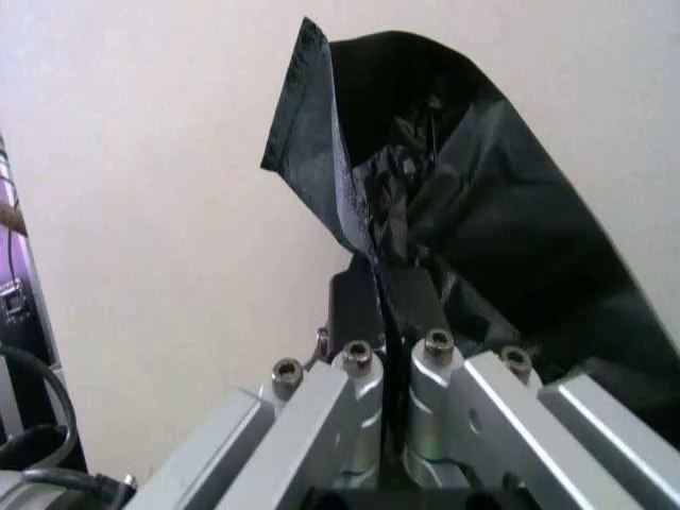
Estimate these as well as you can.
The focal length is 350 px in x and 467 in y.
Looking through the camera, point <513, 31> is about 0.265 meters away.
Measured from the camera, point <257, 299> is 0.396 meters away.
Point <103, 320> appears at a camera distance of 0.514 meters.
Of point <304, 254> and point <156, 261>, the more remote from the camera is point <156, 261>.
